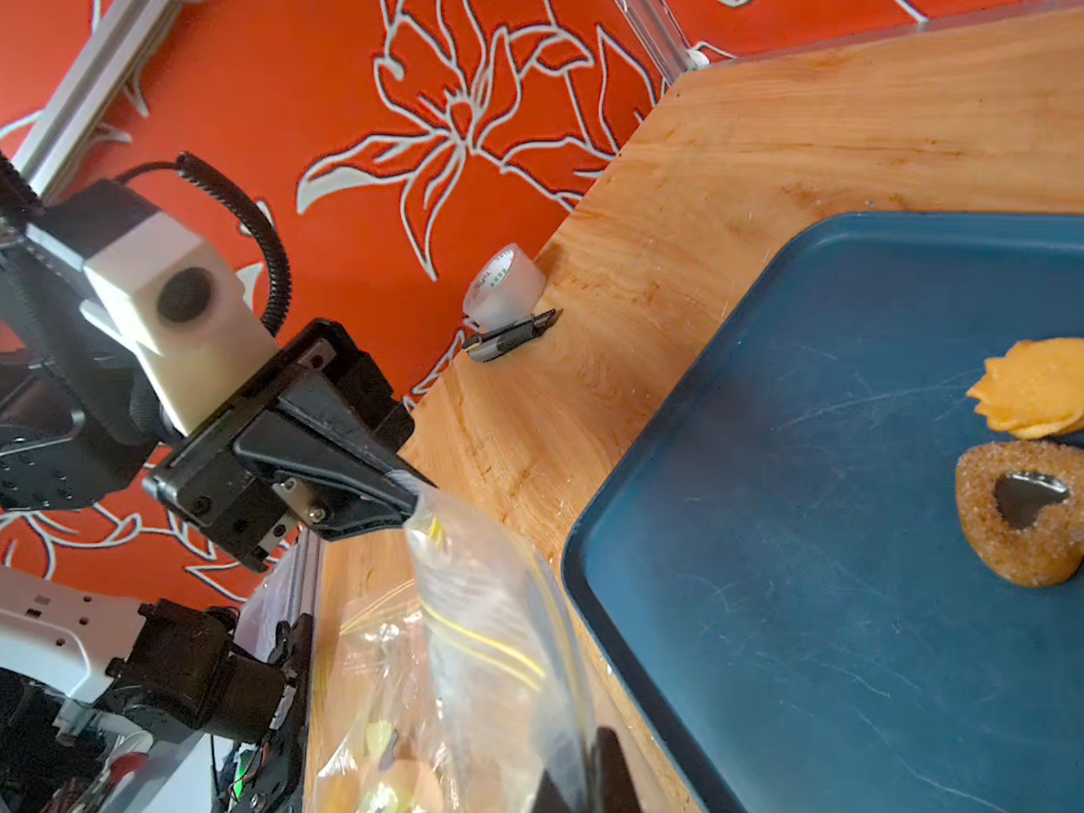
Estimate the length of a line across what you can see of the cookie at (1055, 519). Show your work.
Actual span ≈ 4.5 cm
Opposite edges: (1055, 444), (1055, 584)
Span in the image = 584 - 444 = 140 px
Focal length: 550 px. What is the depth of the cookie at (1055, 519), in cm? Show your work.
Distance = focal length · actual span / span in the image = 550 · 4.5 / 140 = 17.7 cm
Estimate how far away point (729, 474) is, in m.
0.298
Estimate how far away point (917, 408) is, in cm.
24.2
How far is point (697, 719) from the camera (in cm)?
24.3
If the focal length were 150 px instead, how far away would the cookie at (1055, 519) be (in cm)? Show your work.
Distance = focal length · actual span / span in the image = 150 · 4.5 / 140 = 4.8 cm
